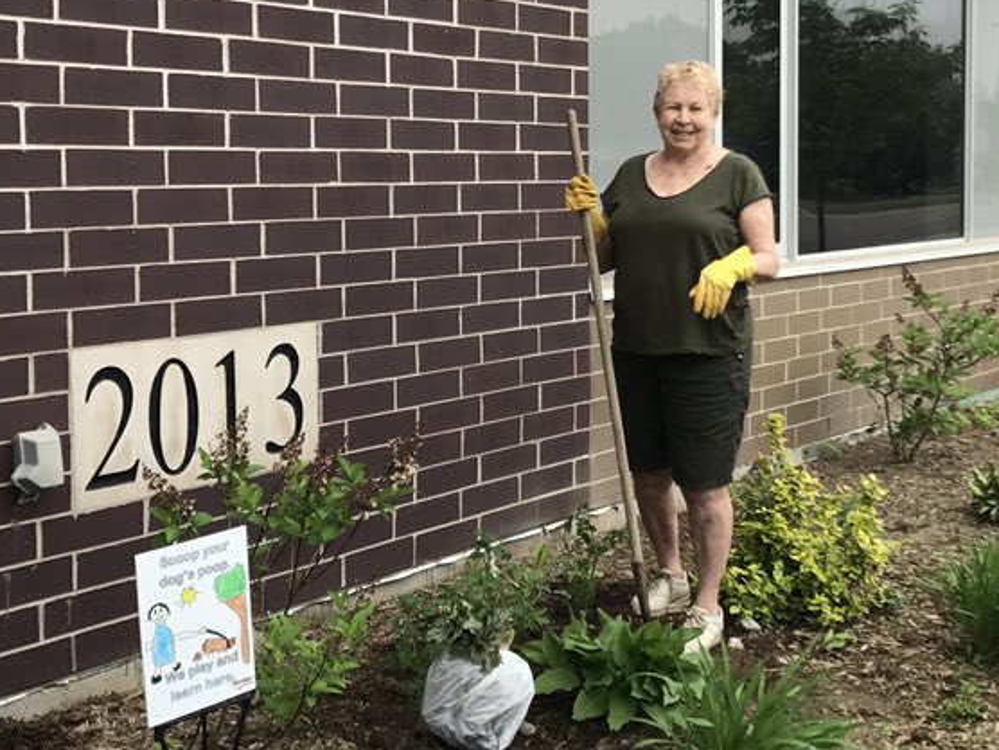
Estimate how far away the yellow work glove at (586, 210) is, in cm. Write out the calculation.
Edges: (569, 181), (606, 237)
Physical size ≈ 22.4 cm
Size in pixels = √((606 − 569)² + (237 − 181)²) = 67 px
Focal length ≈ 1340 px
Depth = focal length × physical size ÷ size in pixels = 1340 × 22.4 ÷ 67 = 448.0 cm
